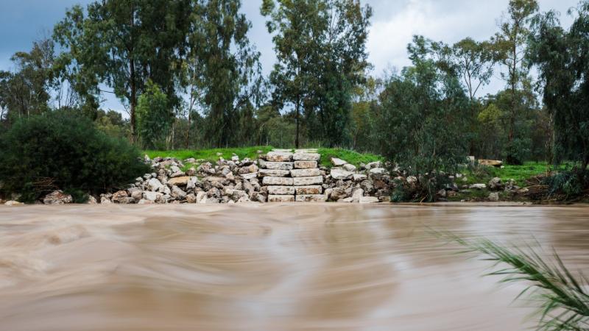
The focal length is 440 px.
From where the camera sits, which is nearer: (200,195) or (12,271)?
(12,271)

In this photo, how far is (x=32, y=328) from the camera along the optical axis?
2037 mm

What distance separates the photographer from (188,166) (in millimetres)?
19141

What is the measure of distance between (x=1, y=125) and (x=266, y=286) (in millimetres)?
19837

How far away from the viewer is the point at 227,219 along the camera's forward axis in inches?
365

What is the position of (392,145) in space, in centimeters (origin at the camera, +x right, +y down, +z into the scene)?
(338, -70, 1511)

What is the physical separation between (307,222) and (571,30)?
12193mm

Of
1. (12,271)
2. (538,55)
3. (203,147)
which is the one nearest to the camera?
(12,271)

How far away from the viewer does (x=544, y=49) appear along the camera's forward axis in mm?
14352

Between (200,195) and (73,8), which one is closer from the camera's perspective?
(200,195)

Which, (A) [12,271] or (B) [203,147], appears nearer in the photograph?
(A) [12,271]

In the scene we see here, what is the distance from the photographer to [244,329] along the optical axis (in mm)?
2113

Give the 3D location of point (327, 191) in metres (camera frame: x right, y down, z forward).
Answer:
(1.27, 1.01, 16.91)

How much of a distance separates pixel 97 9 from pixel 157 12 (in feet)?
12.4

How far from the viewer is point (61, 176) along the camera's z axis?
50.3 ft

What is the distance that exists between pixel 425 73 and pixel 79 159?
41.5 feet

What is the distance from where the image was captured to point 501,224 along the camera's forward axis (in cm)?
753

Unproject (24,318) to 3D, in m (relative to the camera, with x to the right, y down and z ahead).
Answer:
(-1.34, 0.76, 2.17)

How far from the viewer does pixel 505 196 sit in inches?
615

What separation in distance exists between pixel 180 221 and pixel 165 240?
2518mm

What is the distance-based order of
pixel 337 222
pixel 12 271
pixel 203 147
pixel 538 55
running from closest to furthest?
pixel 12 271 < pixel 337 222 < pixel 538 55 < pixel 203 147

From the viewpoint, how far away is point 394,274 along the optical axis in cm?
347

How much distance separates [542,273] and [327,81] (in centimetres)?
2660
